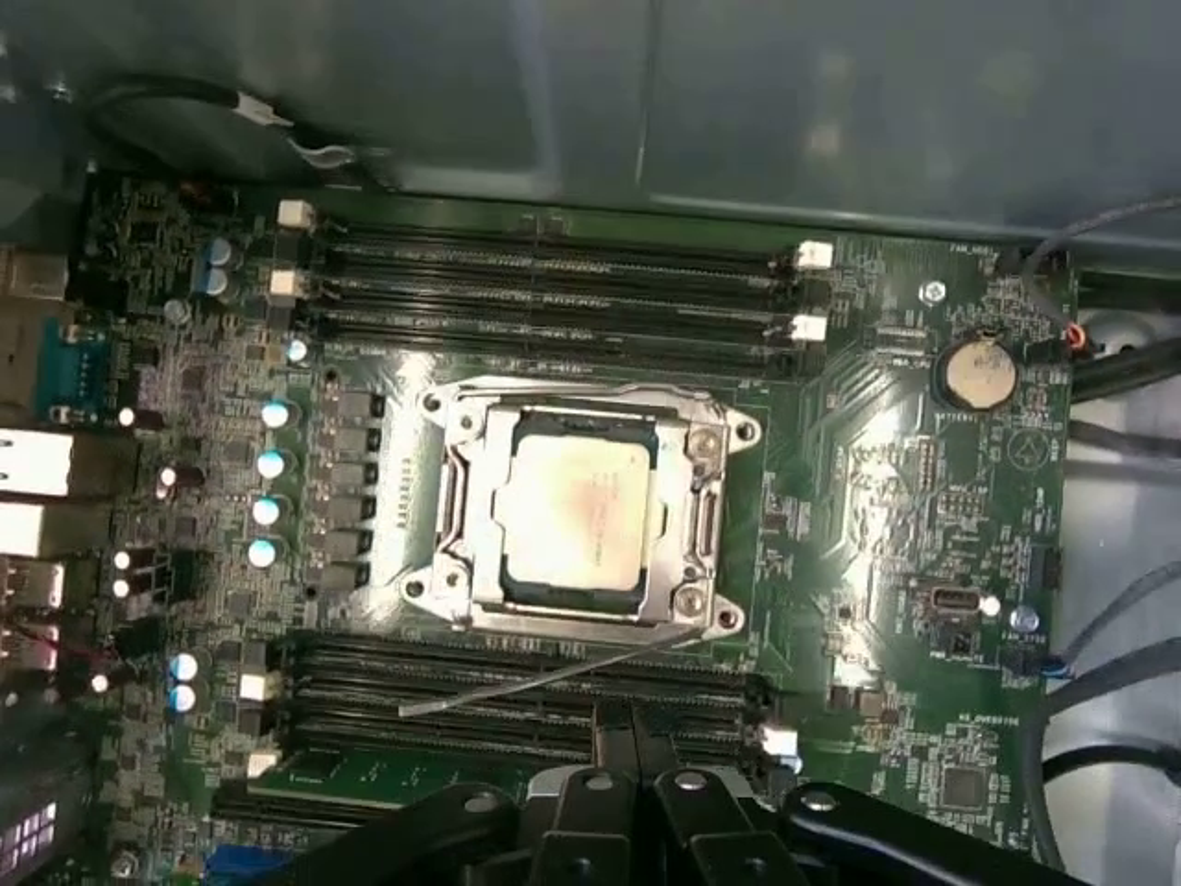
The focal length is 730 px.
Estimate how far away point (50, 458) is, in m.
0.197
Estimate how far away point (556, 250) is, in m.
0.221
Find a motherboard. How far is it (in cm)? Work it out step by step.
Location: (469, 447)
Edges: (112, 527), (1055, 585)
Size in the image = √((1055 − 112)² + (585 − 527)²) = 945 px
Actual size ≈ 28.6 cm
Depth = focal length × actual size ÷ size in the image = 730 × 28.6 ÷ 945 = 22.1 cm
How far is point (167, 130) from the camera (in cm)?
19.2
